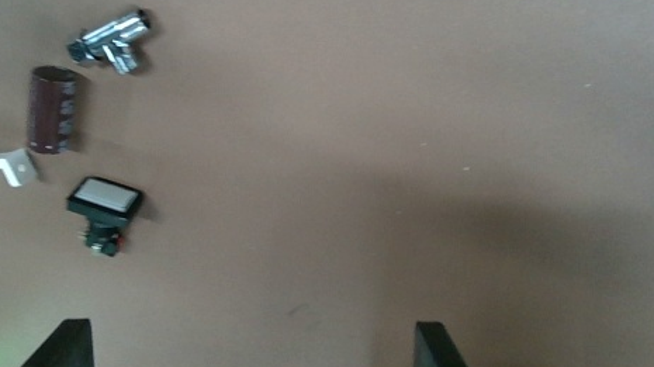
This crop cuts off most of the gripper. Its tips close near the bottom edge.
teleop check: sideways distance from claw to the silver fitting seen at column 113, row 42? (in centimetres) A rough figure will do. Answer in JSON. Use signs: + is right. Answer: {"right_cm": -11}
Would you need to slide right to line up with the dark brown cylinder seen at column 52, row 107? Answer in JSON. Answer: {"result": false}
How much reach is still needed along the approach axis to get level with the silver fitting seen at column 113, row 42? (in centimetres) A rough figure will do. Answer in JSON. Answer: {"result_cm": 22}
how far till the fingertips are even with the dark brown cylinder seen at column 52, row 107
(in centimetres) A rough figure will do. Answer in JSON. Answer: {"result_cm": 24}
